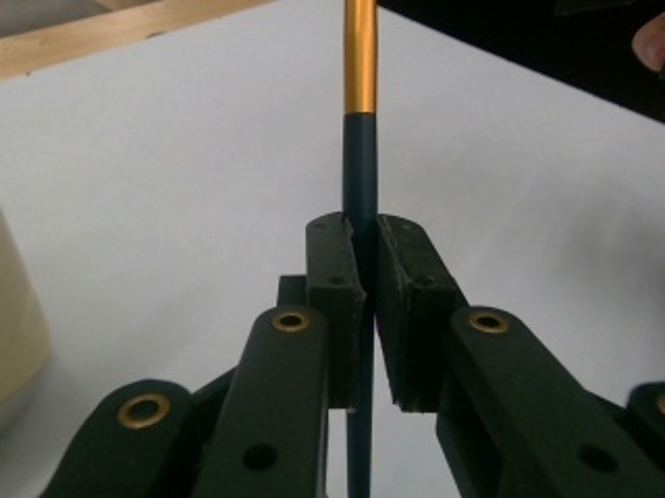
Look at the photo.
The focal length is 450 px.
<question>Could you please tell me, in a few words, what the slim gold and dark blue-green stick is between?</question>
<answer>The black gripper jaws</answer>
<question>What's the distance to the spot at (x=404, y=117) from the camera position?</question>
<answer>0.382 metres</answer>
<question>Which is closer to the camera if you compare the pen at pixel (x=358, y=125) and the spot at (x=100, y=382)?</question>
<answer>the pen at pixel (x=358, y=125)</answer>
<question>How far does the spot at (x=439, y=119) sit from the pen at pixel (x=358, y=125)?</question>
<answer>0.325 metres</answer>
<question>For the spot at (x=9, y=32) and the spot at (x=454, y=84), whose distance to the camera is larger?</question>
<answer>the spot at (x=9, y=32)</answer>
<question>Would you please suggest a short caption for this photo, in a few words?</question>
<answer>Gripper holding a slim stick</answer>
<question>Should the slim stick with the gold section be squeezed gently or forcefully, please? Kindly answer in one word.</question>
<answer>Gently</answer>
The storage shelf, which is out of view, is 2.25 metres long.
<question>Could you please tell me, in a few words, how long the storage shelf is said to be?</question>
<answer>2.25 metres</answer>
